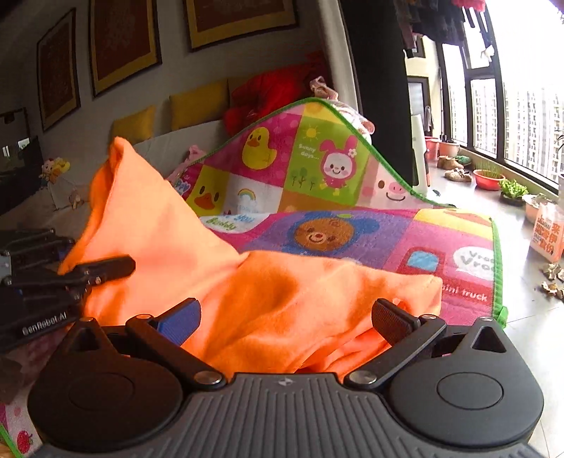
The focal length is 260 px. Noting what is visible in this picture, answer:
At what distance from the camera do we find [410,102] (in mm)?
1030

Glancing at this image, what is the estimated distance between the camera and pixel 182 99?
4.444 feet

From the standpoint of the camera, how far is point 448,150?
2.717 meters

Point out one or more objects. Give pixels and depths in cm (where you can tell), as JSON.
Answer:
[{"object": "orange garment", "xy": [282, 299]}, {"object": "cartoon play mat", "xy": [353, 233], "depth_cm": 36.4}]

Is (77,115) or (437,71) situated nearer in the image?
(77,115)

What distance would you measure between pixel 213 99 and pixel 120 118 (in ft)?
2.690

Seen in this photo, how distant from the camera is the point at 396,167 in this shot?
1.171 m

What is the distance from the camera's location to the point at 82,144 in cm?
162.5

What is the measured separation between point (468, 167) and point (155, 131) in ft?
10.338

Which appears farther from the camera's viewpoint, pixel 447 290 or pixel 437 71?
pixel 437 71

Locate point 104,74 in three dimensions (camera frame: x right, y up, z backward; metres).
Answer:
(-1.379, 1.262, -1.354)

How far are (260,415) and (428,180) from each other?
176.0cm

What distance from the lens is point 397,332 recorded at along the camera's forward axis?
9.4cm

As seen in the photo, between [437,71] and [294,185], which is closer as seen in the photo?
[294,185]

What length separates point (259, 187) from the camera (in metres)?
0.699

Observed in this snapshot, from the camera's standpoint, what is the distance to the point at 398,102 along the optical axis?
1.017 m

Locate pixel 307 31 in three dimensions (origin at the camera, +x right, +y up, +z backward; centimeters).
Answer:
(13.0, 117.5, -114.7)

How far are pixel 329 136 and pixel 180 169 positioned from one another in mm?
766
